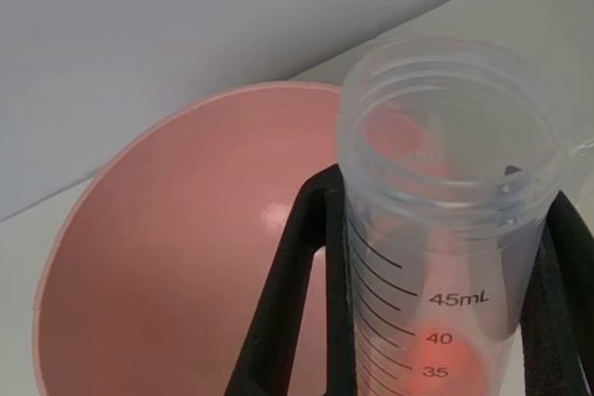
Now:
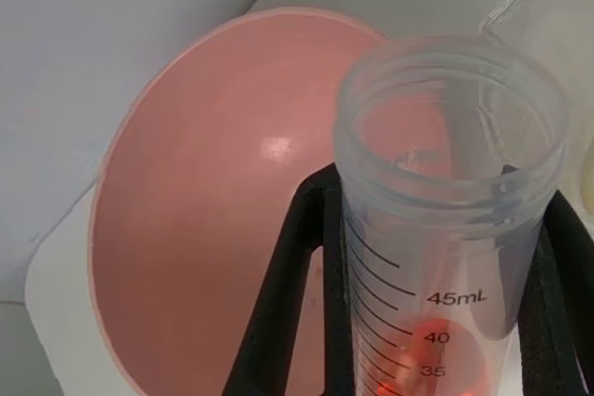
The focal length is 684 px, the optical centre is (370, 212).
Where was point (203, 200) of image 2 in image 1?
[184, 244]
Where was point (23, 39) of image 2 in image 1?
[67, 30]
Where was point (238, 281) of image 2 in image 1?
[188, 338]
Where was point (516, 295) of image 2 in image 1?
on the gripper
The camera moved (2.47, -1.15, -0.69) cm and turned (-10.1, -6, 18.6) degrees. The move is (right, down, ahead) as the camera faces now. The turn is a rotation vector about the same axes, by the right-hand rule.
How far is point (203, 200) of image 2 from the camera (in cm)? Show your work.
Match in image 1: (184, 244)
Lens distortion: small
With the camera's turn undone = (184, 244) rotated by (10.1, 6, -18.6) degrees = (258, 171)
Disparity in x = 258 - 203 = 55 px
Pixels from centre = 258 - 370 = -112 px
Depth = (focal length × move right - pixels from centre × move ahead) / disparity = (684 × 2.47 - (-112) × (-0.69)) / 55 = (1689.48 - 77.28) / 55 = 1612.2 / 55 = 29.3 cm
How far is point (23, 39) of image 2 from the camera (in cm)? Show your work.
Match in image 1: (67, 30)
Lens distortion: small
With the camera's turn undone = (67, 30) rotated by (10.1, 6, -18.6) degrees = (74, 5)
Disparity in x = 74 - 23 = 51 px
Pixels from centre = 74 - 370 = -296 px
Depth = (focal length × move right - pixels from centre × move ahead) / disparity = (684 × 2.47 - (-296) × (-0.69)) / 51 = (1689.48 - 204.24) / 51 = 1485.24 / 51 = 29.1 cm
